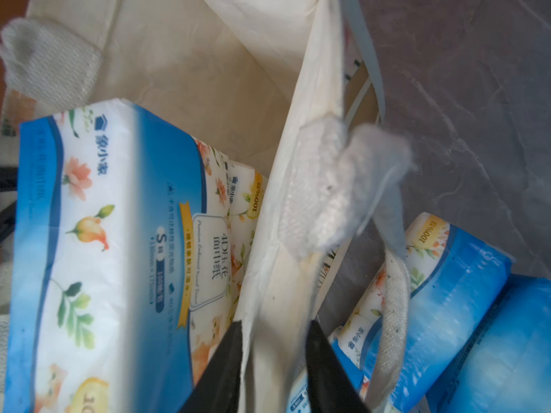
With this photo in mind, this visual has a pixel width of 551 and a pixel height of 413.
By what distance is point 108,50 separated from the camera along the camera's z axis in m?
0.14

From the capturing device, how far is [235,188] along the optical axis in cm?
16.0

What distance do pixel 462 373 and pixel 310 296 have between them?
172 mm

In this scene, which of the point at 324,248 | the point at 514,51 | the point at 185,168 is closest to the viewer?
the point at 324,248

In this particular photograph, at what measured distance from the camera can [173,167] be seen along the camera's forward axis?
110 millimetres

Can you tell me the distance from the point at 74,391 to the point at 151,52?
17.8cm

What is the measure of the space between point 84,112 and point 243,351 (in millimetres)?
110

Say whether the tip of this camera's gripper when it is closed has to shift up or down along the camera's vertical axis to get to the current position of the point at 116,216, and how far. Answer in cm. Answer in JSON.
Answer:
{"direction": "up", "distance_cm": 4.5}

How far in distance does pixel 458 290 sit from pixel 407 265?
0.117 ft

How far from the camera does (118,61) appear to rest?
5.60 inches

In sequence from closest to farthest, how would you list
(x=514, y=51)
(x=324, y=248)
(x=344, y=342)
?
(x=324, y=248), (x=344, y=342), (x=514, y=51)

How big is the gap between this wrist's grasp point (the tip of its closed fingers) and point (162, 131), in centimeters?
9.6

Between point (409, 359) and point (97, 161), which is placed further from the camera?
point (409, 359)

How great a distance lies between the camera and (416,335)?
179 mm

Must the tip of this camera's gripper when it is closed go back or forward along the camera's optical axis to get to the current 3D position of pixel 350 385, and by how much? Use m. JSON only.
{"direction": "back", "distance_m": 0.031}

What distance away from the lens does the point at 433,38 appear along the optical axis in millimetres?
298

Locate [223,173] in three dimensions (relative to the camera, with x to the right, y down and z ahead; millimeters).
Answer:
(-33, -19, 148)

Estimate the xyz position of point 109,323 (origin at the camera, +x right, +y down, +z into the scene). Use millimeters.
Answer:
(-71, 46, 99)

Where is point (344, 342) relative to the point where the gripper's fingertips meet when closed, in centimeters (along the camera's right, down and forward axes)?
(6.0, 6.1, 10.7)

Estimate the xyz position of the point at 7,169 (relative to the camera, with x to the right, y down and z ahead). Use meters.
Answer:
(-0.144, -0.019, 0.123)

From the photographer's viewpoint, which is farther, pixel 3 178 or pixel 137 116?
pixel 3 178

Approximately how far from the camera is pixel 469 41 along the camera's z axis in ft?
0.91

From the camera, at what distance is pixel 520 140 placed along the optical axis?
0.782 ft

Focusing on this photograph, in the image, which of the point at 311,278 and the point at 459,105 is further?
the point at 459,105

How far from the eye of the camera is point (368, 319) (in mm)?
196

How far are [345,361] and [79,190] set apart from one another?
22.5 centimetres

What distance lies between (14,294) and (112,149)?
79 millimetres
